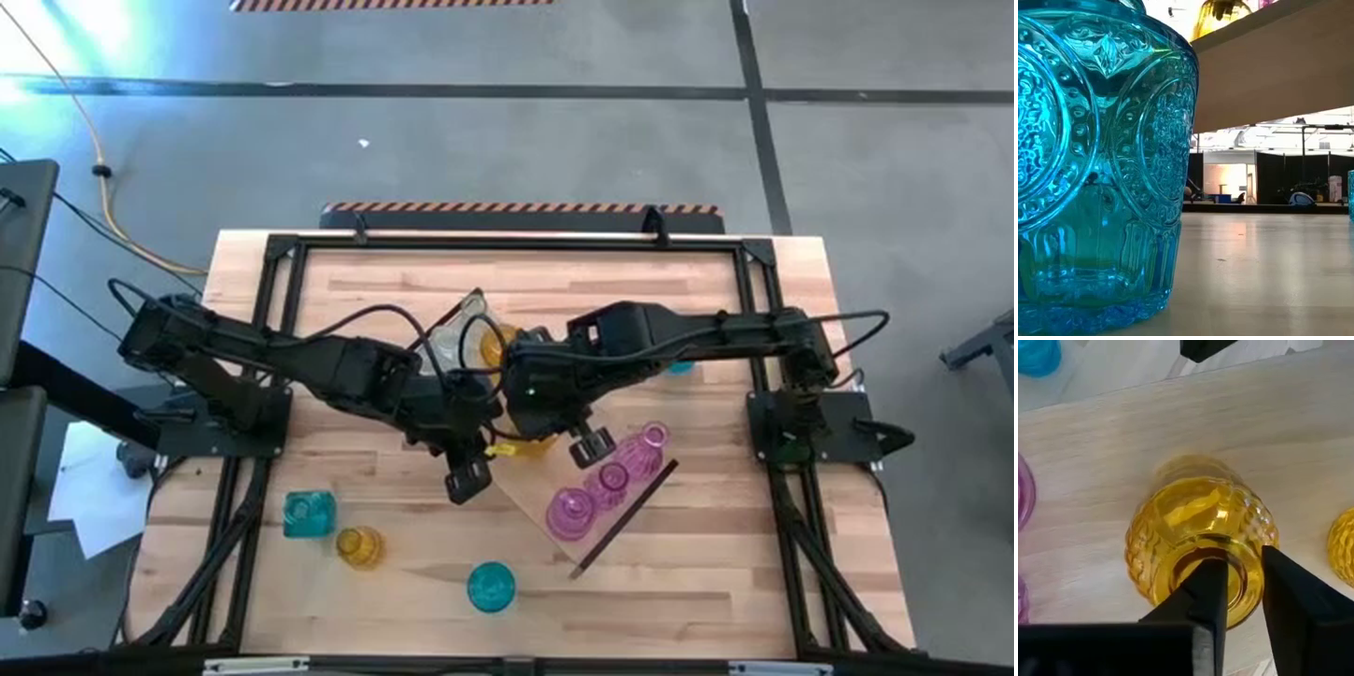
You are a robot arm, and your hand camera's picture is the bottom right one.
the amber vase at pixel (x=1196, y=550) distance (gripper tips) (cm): 2.1
